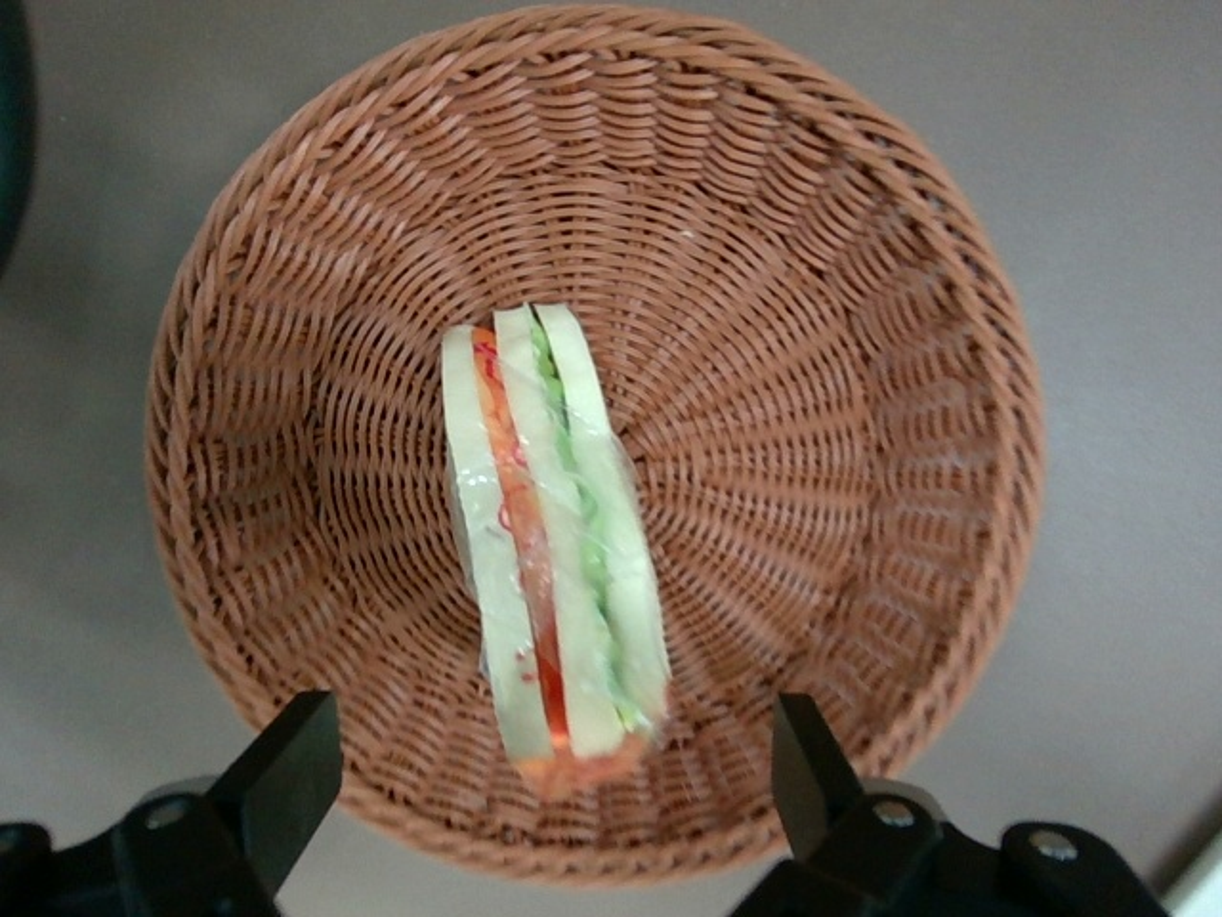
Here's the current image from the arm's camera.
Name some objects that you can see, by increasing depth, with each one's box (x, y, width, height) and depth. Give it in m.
wrapped sandwich: [443, 306, 227, 493]; 0.207 m
brown wicker basket: [147, 8, 896, 877]; 0.271 m

